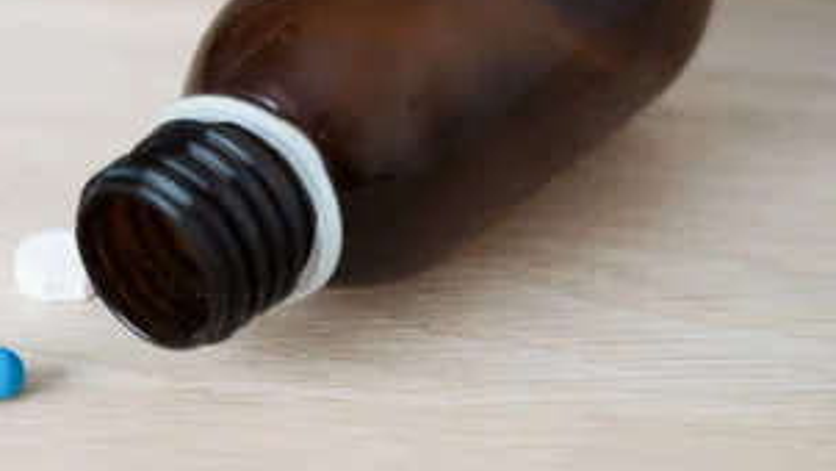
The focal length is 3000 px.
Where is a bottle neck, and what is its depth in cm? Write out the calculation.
Location: (197, 231)
Edges: (89, 275), (305, 187)
Span in the image = √((305 - 89)² + (275 - 187)²) = 233 px
Physical span ≈ 2.9 cm
Distance from the camera = focal length × physical span / span in the image = 3000 × 2.9 / 233 = 37.3 cm
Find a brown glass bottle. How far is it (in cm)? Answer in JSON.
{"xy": [408, 76], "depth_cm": 37.9}
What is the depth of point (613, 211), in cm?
41.2
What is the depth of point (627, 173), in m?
0.42
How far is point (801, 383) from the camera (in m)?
0.39
